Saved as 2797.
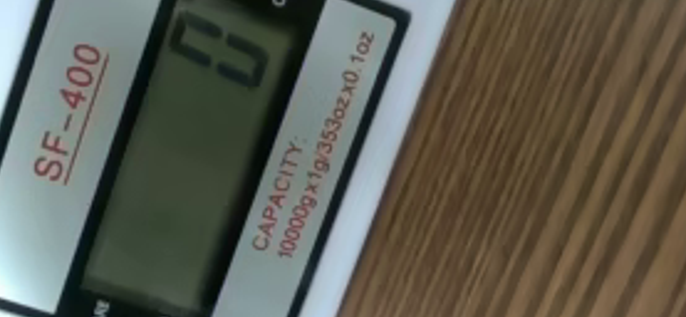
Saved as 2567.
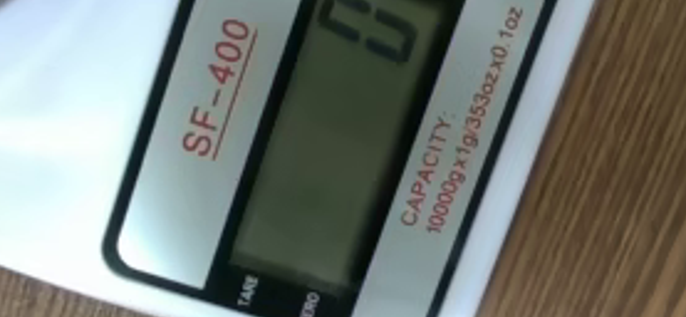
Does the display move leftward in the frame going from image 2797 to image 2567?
no
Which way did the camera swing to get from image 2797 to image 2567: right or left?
left
